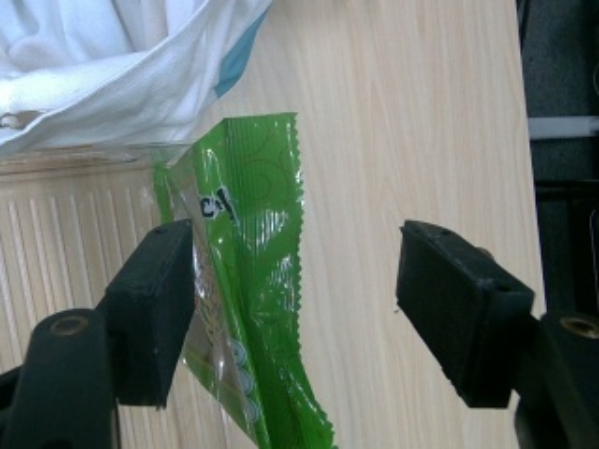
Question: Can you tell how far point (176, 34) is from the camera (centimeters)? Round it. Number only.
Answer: 14

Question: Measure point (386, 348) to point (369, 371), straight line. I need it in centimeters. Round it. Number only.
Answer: 2

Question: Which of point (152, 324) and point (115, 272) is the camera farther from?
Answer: point (115, 272)

